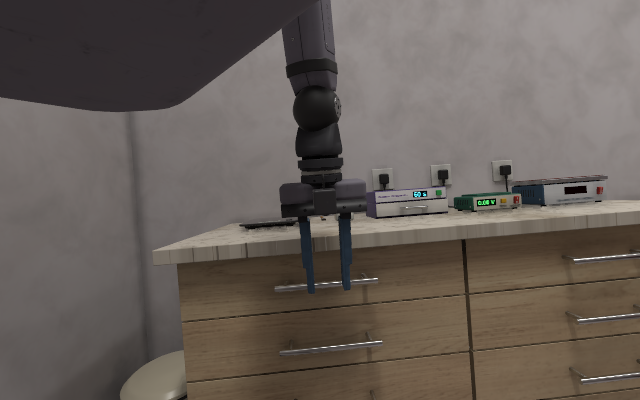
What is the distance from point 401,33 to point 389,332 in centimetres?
109.0

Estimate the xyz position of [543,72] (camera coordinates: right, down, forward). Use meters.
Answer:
(0.929, -0.530, 1.090)

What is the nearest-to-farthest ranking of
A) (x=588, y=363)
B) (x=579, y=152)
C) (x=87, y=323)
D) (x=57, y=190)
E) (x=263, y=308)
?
(x=263, y=308), (x=588, y=363), (x=57, y=190), (x=87, y=323), (x=579, y=152)

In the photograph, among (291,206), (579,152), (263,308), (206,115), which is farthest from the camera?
(579,152)

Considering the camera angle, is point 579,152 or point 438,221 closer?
point 438,221

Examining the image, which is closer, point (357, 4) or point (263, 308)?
point (263, 308)

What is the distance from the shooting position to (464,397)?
565mm

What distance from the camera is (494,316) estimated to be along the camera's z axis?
1.863 ft

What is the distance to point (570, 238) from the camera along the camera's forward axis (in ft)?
1.891

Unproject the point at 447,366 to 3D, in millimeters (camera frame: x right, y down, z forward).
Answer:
(273, 357, 563)

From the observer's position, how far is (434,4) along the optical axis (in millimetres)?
1063

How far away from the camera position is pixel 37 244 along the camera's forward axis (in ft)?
2.059

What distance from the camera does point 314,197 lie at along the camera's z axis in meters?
0.365

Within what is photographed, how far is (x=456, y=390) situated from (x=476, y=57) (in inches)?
46.03

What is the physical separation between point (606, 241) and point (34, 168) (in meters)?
1.336

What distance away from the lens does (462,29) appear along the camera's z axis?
1.070 m

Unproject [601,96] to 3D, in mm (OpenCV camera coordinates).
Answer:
(1185, -436, 1105)

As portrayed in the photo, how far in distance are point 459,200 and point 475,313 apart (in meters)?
0.366

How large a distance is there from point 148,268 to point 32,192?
0.476m

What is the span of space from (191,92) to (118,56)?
4.6 centimetres

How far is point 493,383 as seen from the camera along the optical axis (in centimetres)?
56.9

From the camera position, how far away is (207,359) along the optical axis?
535 mm

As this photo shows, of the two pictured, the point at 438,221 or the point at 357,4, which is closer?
the point at 438,221
